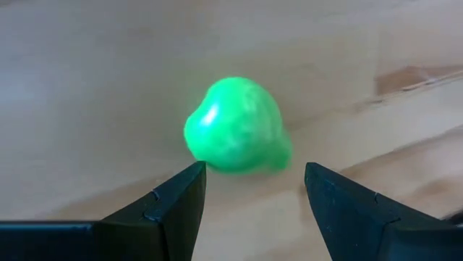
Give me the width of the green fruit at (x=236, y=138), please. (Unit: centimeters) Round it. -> around 5 centimeters
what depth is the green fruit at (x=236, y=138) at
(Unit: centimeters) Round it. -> around 10 centimeters
